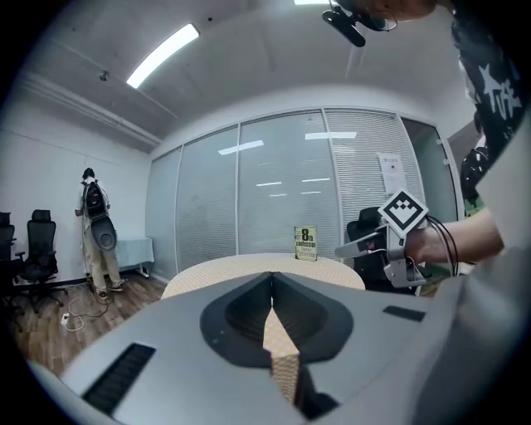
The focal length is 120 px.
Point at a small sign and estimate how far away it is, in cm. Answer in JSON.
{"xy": [307, 233], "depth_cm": 86.5}
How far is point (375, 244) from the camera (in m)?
0.178
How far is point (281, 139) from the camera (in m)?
1.343
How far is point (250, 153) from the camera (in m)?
1.424
